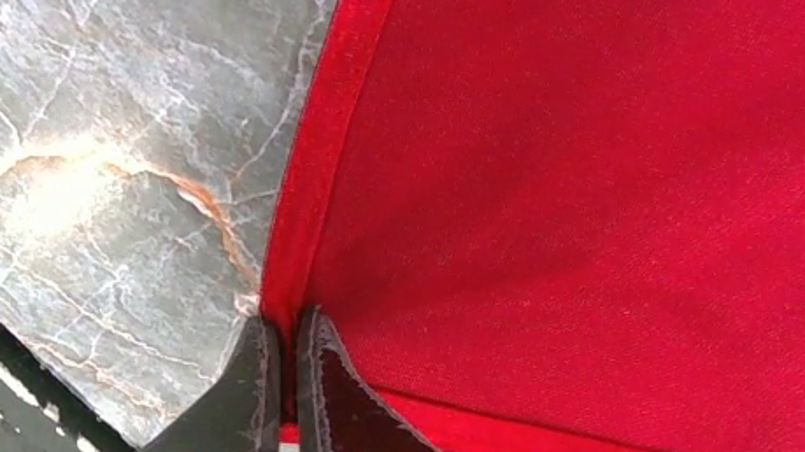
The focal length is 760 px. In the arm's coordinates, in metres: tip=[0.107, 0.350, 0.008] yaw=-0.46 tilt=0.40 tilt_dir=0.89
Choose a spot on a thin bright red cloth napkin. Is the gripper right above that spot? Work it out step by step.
Thin bright red cloth napkin: pixel (658, 239)
Where the gripper would land: (292, 324)
Offset right in the image ≈ 0.072 m
Offset up in the image ≈ 0.017 m
Image right, in the arm's axes = (cos(yaw), sin(yaw)) = (cos(-0.46), sin(-0.46)) = (0.896, -0.444)
Image up, in the arm's axes = (-sin(yaw), cos(yaw)) = (0.444, 0.896)
Move = offset right × image right + offset up × image up = 0.072 × (0.896, -0.444) + 0.017 × (0.444, 0.896) = (0.072, -0.017) m
Target = tip + move = (0.107, 0.350) + (0.072, -0.017) = (0.179, 0.333) m
Distance to move = √(0.072² + (-0.017)²) = 0.074 m
Lined up (within 0.02 m)? 0.074 ≥ 0.02, so no
